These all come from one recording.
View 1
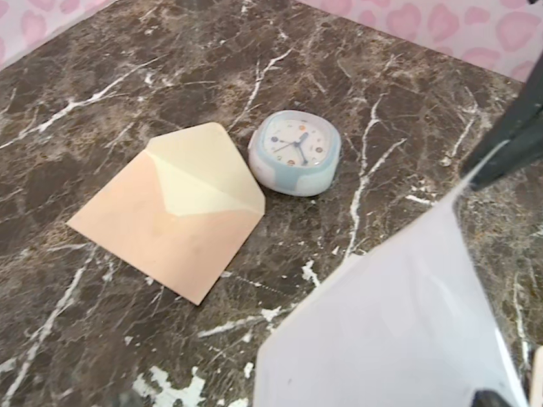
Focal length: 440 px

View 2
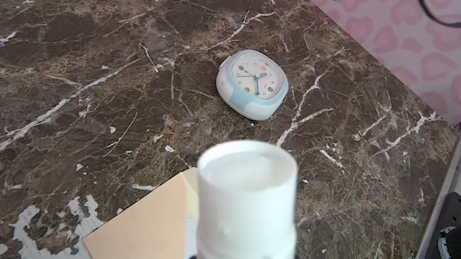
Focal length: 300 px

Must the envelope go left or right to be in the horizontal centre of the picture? right
